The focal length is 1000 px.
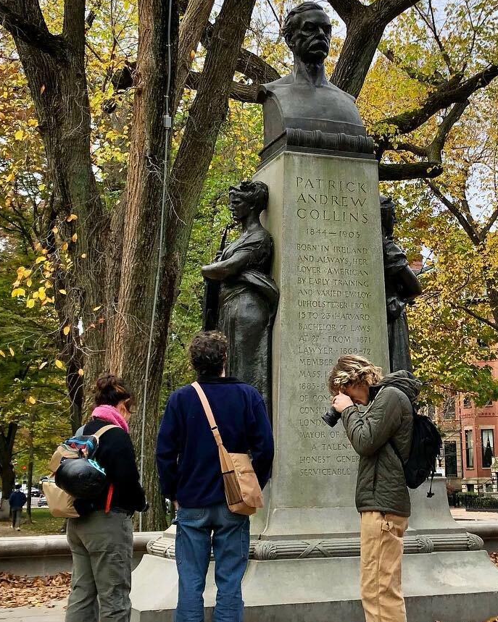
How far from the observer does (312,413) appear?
7644 millimetres

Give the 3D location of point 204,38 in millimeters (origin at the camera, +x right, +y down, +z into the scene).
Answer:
(-614, -3777, 13788)

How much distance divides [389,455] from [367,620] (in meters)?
0.86

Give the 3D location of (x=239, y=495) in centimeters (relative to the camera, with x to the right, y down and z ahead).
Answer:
(-5, 104, 575)

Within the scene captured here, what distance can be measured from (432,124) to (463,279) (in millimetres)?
3600

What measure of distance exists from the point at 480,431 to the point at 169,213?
6000cm

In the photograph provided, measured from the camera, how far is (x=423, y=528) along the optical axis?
792 centimetres

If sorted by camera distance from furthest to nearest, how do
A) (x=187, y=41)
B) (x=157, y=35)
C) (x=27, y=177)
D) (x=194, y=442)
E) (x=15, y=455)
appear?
(x=15, y=455) → (x=27, y=177) → (x=187, y=41) → (x=157, y=35) → (x=194, y=442)

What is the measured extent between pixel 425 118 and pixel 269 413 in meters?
9.27

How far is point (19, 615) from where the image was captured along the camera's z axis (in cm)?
940

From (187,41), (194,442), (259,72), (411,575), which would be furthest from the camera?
(259,72)

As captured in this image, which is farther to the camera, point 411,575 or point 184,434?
point 411,575

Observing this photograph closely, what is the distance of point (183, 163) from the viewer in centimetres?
1132

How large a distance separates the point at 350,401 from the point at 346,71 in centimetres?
896

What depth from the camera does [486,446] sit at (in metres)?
67.6

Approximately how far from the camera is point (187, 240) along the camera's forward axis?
37.3 ft

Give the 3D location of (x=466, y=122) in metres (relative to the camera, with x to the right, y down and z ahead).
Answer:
(5.08, -4.43, 22.92)

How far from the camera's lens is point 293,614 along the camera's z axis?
6.95 m

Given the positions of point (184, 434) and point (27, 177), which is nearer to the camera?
point (184, 434)

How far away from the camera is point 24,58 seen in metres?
11.8

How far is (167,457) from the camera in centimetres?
598

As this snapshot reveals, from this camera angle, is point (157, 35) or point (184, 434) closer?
point (184, 434)

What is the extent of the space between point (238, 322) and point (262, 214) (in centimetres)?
105
